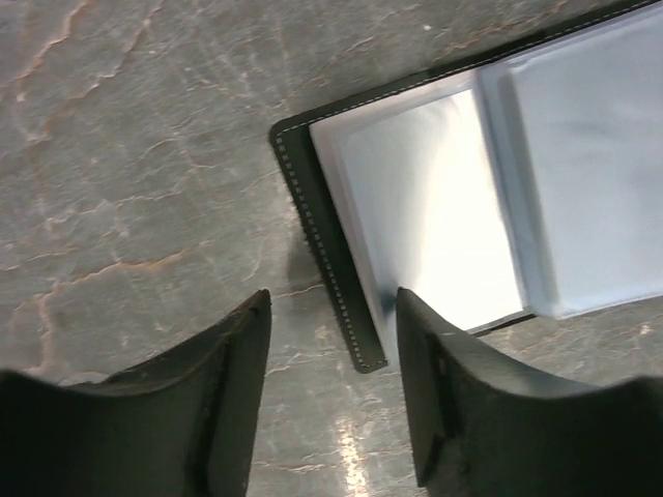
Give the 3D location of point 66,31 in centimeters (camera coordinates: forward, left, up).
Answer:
(15.5, 10.4, 8.4)

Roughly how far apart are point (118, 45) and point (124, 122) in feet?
0.094

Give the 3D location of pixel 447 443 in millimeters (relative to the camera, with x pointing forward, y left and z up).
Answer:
(85, -23, -41)

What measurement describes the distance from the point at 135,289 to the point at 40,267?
0.046m

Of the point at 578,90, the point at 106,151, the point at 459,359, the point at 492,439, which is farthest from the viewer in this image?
the point at 106,151

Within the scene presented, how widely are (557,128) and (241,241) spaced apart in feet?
0.418

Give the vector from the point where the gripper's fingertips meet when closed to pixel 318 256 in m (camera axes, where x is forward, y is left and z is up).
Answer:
(0.021, 0.006, 0.017)

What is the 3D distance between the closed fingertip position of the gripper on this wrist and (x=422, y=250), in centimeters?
4.1

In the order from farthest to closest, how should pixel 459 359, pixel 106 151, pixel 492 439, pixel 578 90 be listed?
pixel 106 151 → pixel 578 90 → pixel 459 359 → pixel 492 439

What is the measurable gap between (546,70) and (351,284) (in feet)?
0.349

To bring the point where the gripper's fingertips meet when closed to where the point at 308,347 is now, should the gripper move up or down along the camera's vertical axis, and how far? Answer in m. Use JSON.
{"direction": "down", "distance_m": 0.025}

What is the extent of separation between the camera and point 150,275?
0.181 metres

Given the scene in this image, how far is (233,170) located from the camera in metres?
0.164

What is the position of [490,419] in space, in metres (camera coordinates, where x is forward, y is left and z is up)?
(0.061, -0.023, -0.026)

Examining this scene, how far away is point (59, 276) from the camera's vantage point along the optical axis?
7.33 inches

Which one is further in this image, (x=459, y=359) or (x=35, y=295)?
(x=35, y=295)

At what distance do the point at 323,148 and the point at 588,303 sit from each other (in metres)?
0.118

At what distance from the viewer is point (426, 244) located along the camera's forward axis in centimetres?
15.8

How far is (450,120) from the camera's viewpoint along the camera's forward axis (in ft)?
0.484

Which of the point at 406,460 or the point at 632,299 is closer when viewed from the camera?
the point at 632,299

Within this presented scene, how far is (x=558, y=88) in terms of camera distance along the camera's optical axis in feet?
0.455

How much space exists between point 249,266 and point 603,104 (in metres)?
0.146

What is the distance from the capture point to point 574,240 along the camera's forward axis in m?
0.151

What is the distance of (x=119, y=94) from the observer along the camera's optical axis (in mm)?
160

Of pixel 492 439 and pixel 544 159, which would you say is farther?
pixel 544 159

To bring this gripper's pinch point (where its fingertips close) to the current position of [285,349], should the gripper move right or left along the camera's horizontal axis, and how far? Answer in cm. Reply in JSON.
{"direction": "left", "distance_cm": 2.2}

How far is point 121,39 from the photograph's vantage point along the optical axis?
154 millimetres
